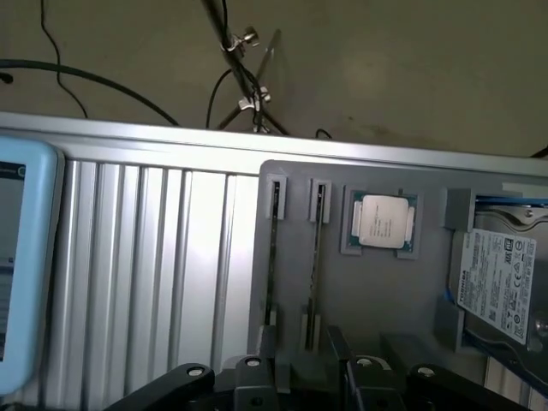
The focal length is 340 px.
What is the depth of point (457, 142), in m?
1.134
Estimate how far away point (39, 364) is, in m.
0.285
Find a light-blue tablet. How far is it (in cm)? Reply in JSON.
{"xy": [31, 164], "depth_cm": 26.6}
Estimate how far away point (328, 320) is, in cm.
29.4
